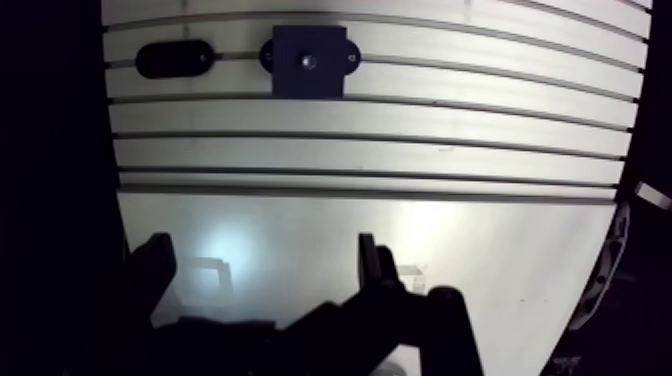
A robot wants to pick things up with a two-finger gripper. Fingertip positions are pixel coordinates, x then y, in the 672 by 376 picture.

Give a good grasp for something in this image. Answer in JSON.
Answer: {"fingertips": [[163, 91], [164, 26]]}

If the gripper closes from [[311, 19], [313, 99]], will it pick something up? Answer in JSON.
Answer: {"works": true}

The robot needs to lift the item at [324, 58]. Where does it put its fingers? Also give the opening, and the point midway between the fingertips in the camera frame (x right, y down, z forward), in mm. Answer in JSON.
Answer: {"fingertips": [[268, 60], [352, 60]], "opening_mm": 90, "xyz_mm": [-23, -149, 392]}

